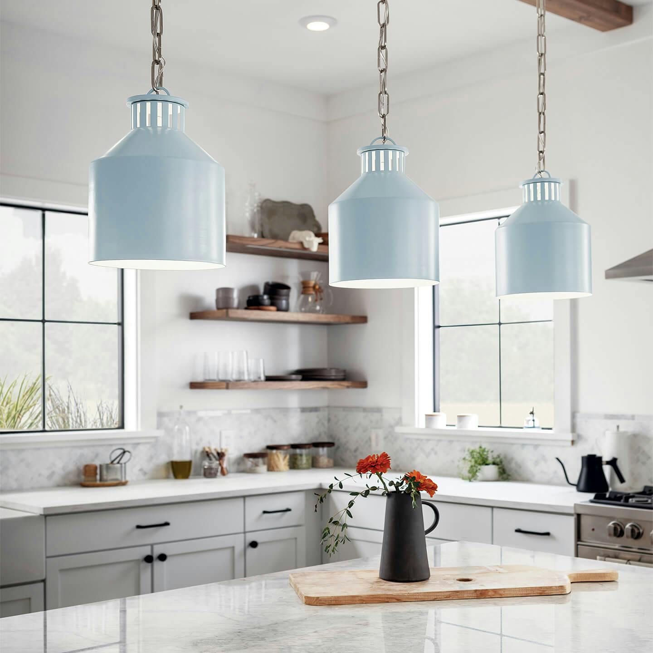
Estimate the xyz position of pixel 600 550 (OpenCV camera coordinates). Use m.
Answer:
(1.09, 0.89, 3.47)

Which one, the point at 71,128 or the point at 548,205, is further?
the point at 71,128

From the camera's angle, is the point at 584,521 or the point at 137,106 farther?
the point at 584,521

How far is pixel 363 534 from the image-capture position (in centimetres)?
430

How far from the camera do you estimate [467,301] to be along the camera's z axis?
5.29m

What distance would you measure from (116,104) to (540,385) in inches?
202

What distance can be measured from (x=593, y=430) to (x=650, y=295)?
2.28ft

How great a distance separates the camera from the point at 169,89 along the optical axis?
15.6ft

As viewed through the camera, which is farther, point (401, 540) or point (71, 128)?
point (71, 128)

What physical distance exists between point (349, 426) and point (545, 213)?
3.37 metres

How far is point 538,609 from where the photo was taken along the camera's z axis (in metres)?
2.05

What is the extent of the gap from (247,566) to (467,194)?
226 centimetres

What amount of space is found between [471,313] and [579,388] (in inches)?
101

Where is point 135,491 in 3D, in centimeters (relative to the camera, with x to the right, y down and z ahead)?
(-88, 76, 400)

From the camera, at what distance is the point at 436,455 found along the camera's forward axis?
4.85 m

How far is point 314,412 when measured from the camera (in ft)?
17.7

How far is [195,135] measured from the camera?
482 cm

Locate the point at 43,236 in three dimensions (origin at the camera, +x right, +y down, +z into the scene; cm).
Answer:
(-141, -45, 435)

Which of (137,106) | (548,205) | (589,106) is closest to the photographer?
(137,106)

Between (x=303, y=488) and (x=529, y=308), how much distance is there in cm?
167

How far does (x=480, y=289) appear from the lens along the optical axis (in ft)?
17.1

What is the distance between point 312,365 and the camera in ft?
17.8

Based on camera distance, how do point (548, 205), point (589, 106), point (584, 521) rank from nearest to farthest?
1. point (548, 205)
2. point (584, 521)
3. point (589, 106)
